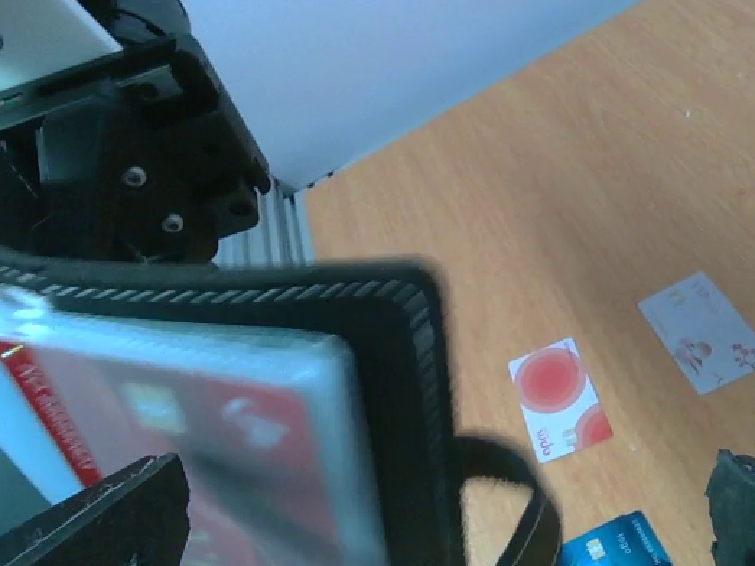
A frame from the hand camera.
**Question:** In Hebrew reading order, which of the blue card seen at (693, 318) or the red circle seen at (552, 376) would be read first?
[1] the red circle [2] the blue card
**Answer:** 2

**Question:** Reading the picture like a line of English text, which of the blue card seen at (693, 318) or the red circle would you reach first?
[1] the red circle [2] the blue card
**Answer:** 1

